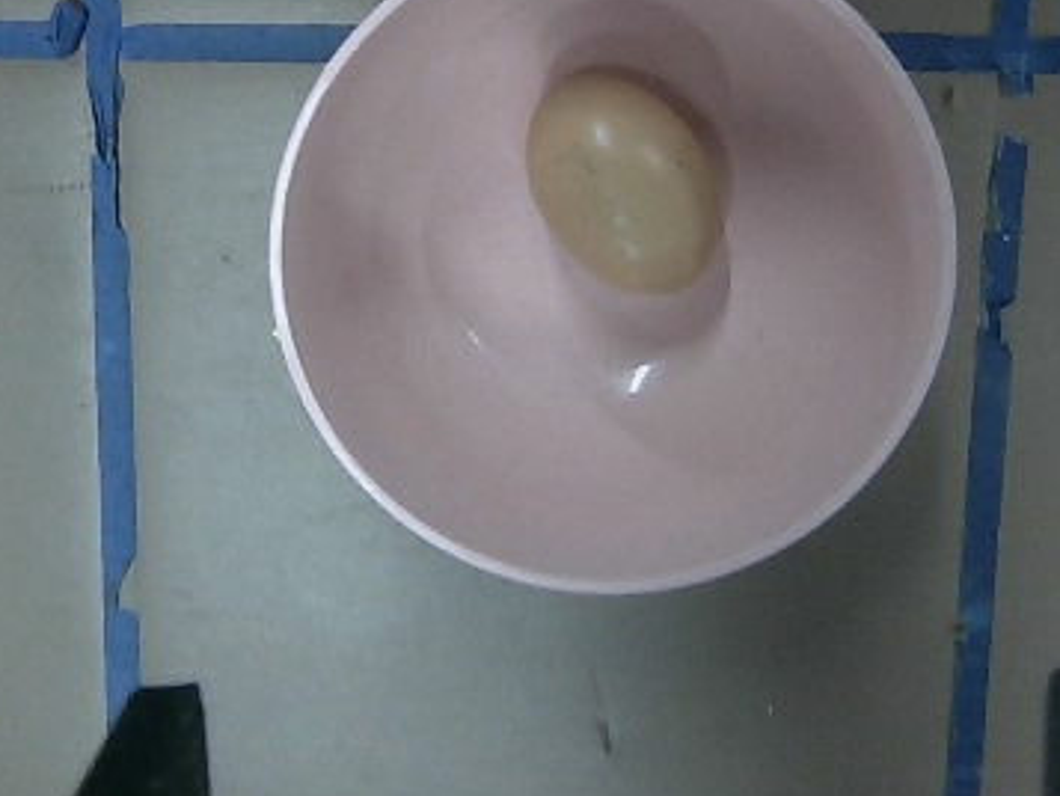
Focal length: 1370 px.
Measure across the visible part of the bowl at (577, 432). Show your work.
Real span: about 14.9 cm
Edge pixels: (271, 253), (954, 253)
Span in pixels = 954 - 271 = 683 px
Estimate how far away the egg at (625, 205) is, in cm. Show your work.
Real span: about 5.1 cm
Edge pixels: (625, 75), (625, 286)
Span in pixels = 286 - 75 = 211 px
Distance = focal length * real span / span in pixels = 1370 * 5.1 / 211 = 33.1 cm
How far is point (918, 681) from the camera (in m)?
0.384
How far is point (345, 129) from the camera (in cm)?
30.8
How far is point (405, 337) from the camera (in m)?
0.346
